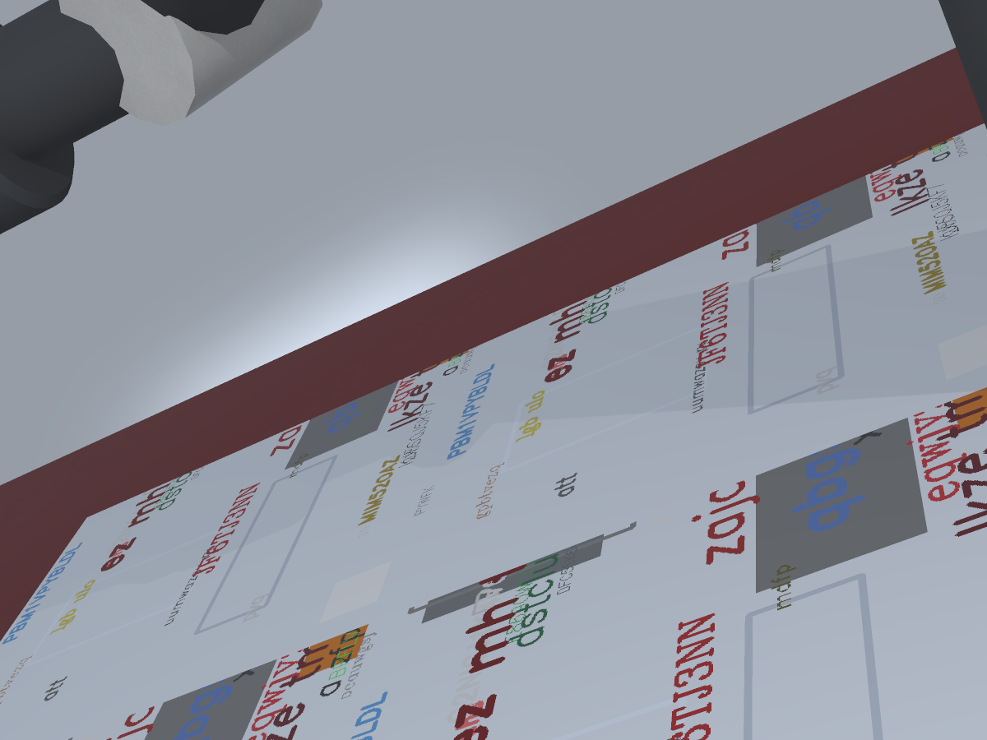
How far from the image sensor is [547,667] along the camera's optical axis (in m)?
0.715

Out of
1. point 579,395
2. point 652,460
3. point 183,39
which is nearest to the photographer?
point 183,39

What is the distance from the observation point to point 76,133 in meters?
0.489

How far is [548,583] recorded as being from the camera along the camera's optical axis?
2.564 ft

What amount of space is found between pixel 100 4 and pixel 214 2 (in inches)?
1.78

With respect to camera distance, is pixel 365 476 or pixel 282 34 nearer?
pixel 282 34

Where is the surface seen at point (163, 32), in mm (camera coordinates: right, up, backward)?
(-92, 94, -446)

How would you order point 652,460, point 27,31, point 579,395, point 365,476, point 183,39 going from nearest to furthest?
point 183,39, point 27,31, point 652,460, point 579,395, point 365,476

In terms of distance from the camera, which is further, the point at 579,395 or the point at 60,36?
the point at 579,395

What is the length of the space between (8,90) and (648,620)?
0.368 meters

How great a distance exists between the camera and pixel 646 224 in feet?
14.049

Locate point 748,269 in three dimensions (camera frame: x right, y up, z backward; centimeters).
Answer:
(15.8, 6.2, -99.8)

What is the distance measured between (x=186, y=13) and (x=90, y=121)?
0.064 meters

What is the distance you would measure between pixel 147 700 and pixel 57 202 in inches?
18.23

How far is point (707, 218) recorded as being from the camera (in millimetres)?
4084

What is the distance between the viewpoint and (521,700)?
70.2 cm

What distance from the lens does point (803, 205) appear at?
1045 mm

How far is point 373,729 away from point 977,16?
2.045 feet

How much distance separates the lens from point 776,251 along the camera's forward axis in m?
1.001

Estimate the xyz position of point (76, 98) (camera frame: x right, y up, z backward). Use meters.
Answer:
(-0.123, 0.080, -0.474)

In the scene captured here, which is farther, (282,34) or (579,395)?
(579,395)

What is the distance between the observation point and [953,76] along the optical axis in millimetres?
4064

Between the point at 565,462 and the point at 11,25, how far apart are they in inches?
18.72
